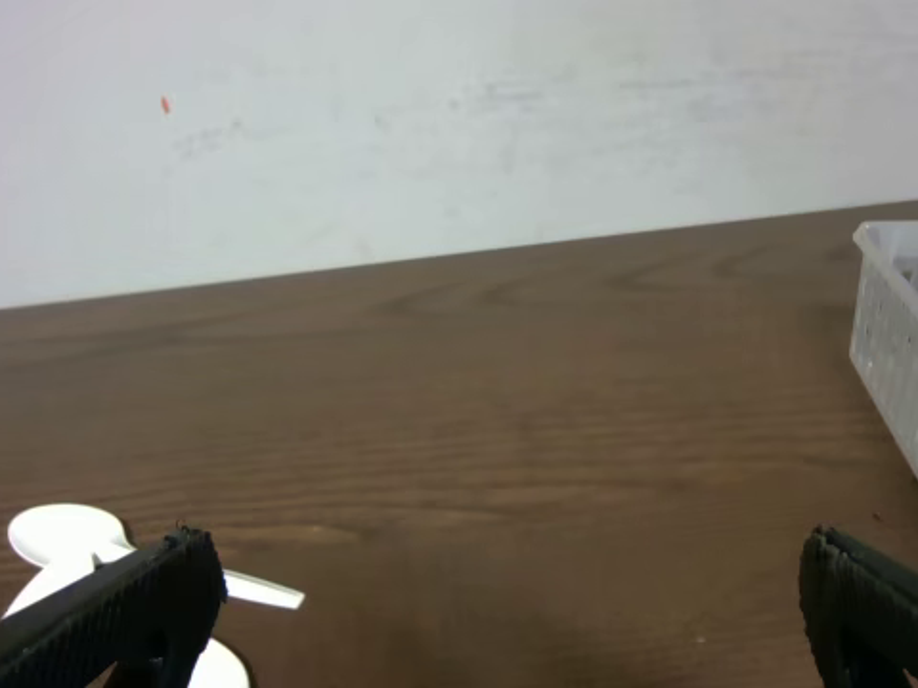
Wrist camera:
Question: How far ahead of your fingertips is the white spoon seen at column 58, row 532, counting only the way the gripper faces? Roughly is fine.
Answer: 17 cm

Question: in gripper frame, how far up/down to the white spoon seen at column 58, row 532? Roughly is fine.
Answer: 15 cm down

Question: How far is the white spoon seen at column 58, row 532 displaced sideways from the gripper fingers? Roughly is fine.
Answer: 23 cm to the left

